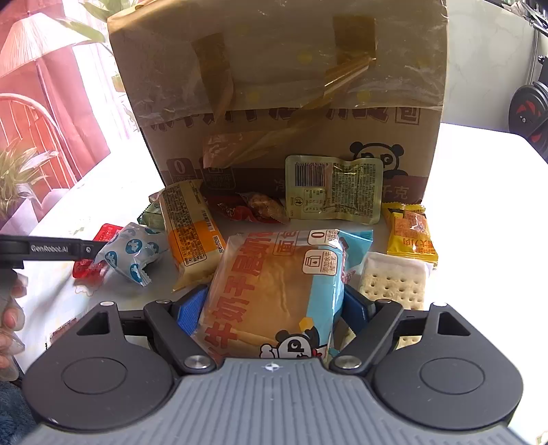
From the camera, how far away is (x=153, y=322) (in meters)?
0.07

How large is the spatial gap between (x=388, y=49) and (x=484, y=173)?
231mm

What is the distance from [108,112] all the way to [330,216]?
616 millimetres

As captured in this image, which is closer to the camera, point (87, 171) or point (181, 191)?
point (181, 191)

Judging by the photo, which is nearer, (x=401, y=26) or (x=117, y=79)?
(x=401, y=26)

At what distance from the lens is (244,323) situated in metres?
0.10

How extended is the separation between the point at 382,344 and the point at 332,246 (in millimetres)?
63

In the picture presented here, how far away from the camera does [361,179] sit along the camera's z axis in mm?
208

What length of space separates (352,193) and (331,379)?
0.18 metres

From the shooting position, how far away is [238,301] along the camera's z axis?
0.368ft

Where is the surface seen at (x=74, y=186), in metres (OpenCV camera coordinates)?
(-0.416, -0.084, 0.413)

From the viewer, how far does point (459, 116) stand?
1.19 meters

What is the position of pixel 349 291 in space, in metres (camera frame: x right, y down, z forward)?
(0.035, 0.030, 0.112)

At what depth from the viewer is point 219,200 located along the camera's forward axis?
0.25 meters

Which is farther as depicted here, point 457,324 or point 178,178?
point 178,178

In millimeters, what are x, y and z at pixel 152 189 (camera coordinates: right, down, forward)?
(-166, -51, 325)

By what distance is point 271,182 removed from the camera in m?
0.24

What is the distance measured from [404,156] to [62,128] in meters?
0.63

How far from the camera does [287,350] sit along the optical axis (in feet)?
0.31

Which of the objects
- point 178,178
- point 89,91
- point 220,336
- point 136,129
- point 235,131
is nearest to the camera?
point 220,336

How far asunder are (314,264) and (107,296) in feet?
0.66

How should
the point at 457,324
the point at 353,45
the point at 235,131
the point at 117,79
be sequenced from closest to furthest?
1. the point at 457,324
2. the point at 353,45
3. the point at 235,131
4. the point at 117,79

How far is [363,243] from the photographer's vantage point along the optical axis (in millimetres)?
140
